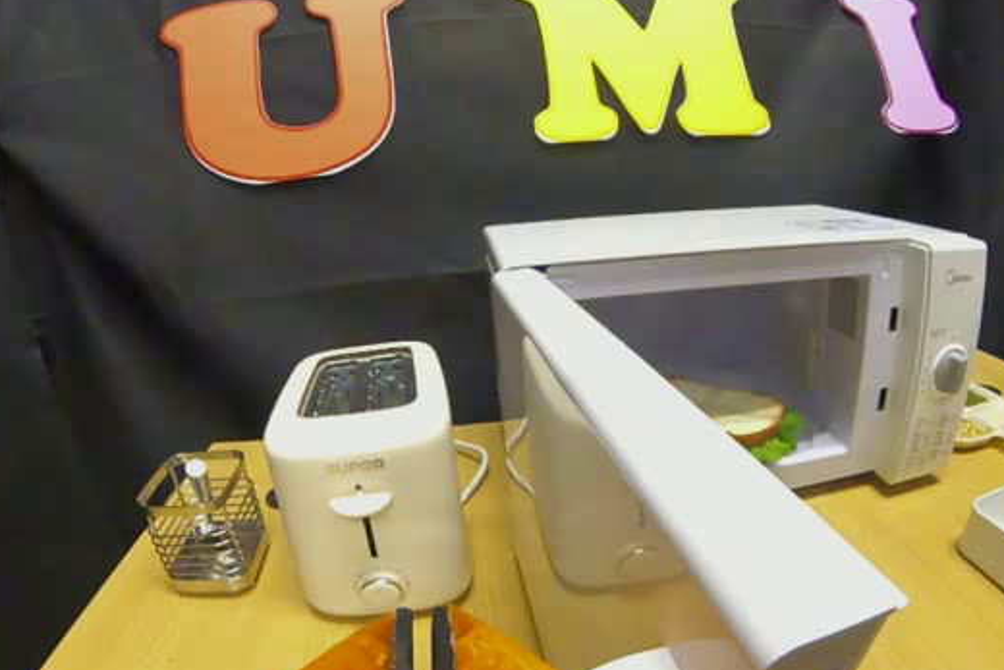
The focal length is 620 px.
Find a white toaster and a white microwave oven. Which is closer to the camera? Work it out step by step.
White toaster: at (371, 479), depth ~ 34.9 cm
White microwave oven: at (904, 315), depth ~ 39.0 cm
Depths: 34.9 < 39.0
Answer: white toaster
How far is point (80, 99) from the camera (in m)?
0.619
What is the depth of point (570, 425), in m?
0.198
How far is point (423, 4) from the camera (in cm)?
66.6
